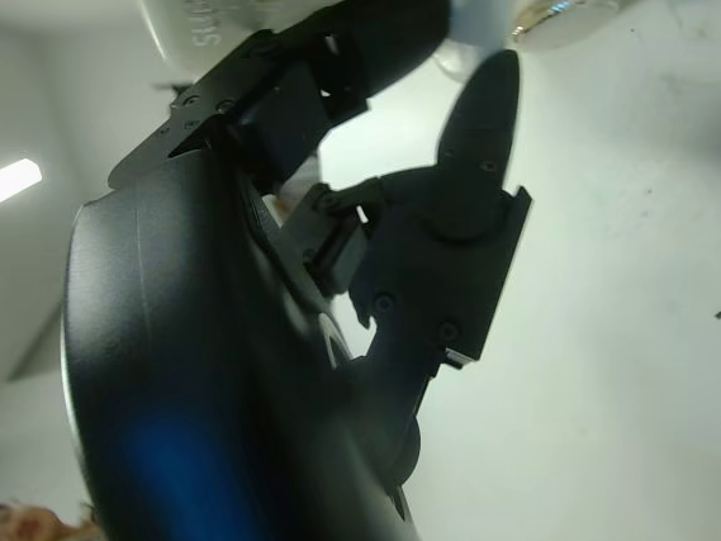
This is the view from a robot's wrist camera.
- the point at (689, 270) observed depth: 146 mm
- the point at (706, 191) depth estimate: 134 mm
- the point at (496, 341) camera range: 250 mm
